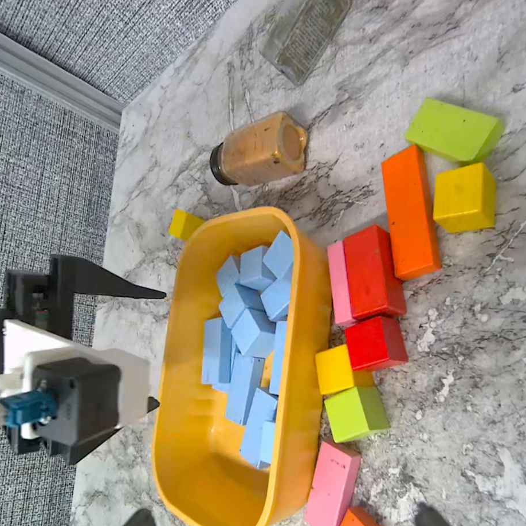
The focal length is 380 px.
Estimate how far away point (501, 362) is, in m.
0.24
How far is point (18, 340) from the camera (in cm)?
21.5
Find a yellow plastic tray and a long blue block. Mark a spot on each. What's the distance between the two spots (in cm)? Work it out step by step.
Yellow plastic tray: at (228, 498), depth ≈ 35.8 cm
Long blue block: at (247, 371), depth ≈ 37.2 cm
Gap in the image plane ≈ 11.0 cm
Depth gap = 37.2 - 35.8 = 1.4 cm
Straight-line distance = √(gap in the image plane² + depth gap²) = √(11.0² + 1.4²) = 11.1 cm
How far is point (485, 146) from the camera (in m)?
0.26
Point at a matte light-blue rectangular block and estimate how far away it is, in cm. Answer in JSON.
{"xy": [255, 330], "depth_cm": 35.6}
